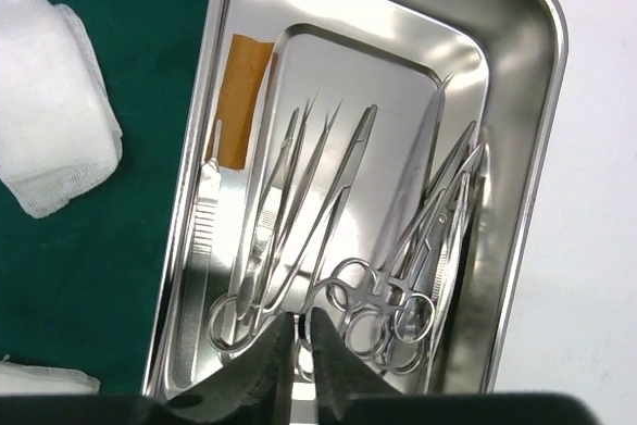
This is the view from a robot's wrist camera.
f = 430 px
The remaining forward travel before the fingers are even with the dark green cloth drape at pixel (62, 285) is 0.032 m.
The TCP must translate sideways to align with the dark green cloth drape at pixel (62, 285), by 0.106 m left.
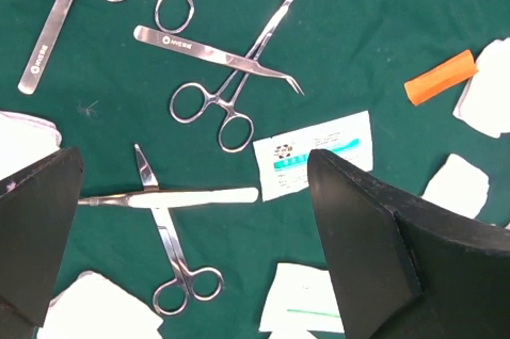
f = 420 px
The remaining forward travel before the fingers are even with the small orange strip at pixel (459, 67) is 0.149 m.
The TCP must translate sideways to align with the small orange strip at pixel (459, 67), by 0.203 m right.
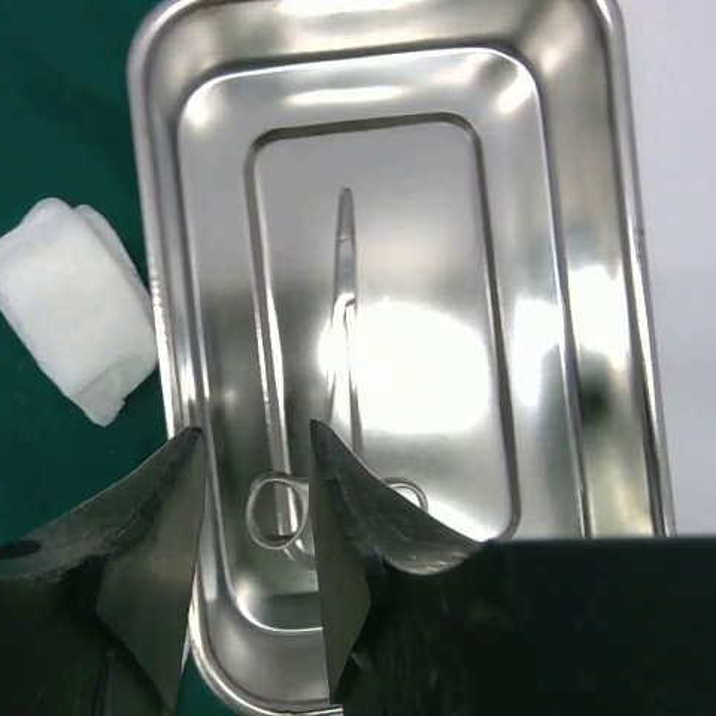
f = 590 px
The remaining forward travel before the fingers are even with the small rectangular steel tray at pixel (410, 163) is 0.125 m.
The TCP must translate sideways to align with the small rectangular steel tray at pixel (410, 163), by 0.058 m right.
